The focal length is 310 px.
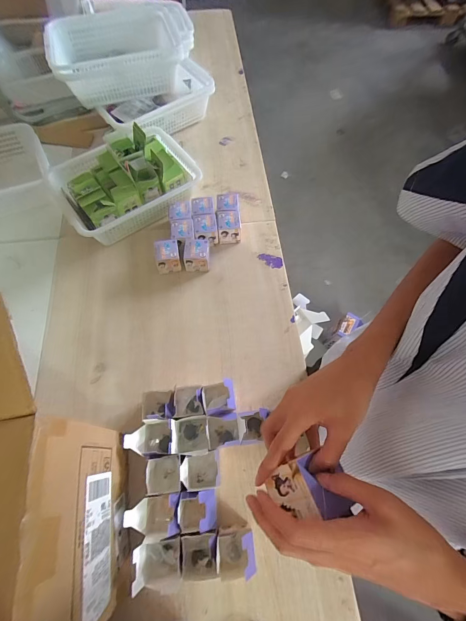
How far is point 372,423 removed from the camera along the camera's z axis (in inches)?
14.27

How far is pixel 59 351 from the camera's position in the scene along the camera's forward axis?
28.59 inches

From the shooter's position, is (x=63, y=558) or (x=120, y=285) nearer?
(x=63, y=558)

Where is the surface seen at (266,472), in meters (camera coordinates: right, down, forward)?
(0.034, 0.165, 0.317)

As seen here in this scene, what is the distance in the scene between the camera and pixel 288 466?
0.303 metres

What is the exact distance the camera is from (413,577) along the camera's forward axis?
0.243 meters

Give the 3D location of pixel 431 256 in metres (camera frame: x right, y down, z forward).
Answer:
(0.238, -0.065, 0.372)

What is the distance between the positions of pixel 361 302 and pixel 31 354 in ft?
5.013

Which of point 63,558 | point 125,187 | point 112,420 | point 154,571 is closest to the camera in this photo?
point 63,558

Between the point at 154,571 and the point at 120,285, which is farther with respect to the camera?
the point at 120,285

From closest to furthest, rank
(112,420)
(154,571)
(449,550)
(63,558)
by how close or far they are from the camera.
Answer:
(449,550) < (63,558) < (154,571) < (112,420)

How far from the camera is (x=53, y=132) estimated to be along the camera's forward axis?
3.276ft

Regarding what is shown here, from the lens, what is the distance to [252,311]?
0.768 metres

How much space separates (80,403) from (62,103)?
3.325 ft

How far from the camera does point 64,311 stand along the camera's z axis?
2.519 feet

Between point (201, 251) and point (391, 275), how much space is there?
1.364 m

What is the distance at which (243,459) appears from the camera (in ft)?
2.039

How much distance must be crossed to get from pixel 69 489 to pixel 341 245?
174.7cm

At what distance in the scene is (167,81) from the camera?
2.978 feet

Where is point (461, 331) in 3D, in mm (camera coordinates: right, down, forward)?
(202, 19, 274)

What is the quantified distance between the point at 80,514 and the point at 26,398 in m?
0.177

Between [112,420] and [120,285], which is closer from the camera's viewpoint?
[112,420]

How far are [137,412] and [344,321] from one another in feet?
3.371
